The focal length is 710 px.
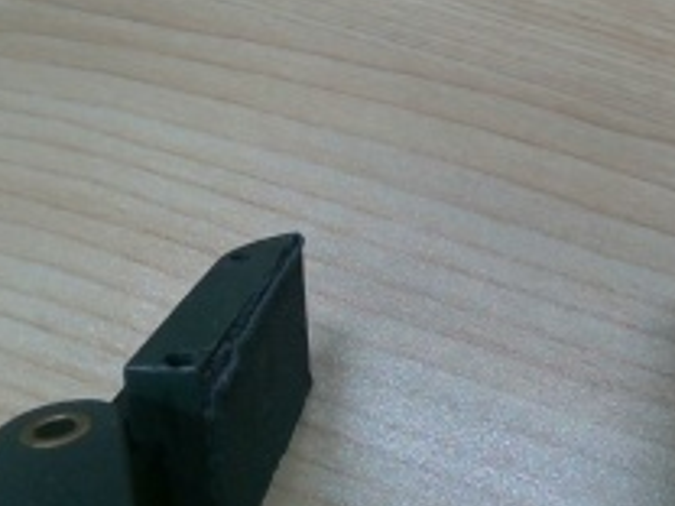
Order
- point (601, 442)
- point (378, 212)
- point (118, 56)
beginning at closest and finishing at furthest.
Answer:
1. point (601, 442)
2. point (378, 212)
3. point (118, 56)

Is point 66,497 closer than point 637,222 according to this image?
Yes

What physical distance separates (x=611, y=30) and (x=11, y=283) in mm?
120

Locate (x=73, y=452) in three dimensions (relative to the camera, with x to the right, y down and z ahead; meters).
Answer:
(-0.021, 0.016, 0.061)

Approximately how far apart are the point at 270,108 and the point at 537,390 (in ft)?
0.24

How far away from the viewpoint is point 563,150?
12.3cm

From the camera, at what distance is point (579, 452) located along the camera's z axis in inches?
3.88

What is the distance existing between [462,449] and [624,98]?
0.07m

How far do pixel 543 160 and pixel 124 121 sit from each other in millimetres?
79

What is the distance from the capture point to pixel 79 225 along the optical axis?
0.13m

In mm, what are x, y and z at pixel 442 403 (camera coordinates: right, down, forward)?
(16, 23, 105)

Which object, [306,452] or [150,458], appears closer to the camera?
[150,458]

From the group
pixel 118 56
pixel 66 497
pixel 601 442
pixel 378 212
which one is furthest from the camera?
pixel 118 56

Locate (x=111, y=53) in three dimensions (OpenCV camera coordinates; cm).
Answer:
(-4.4, -4.0, 15.0)

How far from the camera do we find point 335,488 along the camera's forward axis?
0.10m

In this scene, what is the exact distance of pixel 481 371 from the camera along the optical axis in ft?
0.35

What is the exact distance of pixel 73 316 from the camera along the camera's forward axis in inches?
4.80

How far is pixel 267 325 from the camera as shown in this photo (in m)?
0.08

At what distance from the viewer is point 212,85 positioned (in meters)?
0.14

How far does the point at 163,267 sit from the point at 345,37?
0.193 ft

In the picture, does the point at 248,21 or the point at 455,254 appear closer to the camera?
the point at 455,254

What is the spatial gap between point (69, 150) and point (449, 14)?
3.07 inches

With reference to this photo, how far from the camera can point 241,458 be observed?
0.07 metres
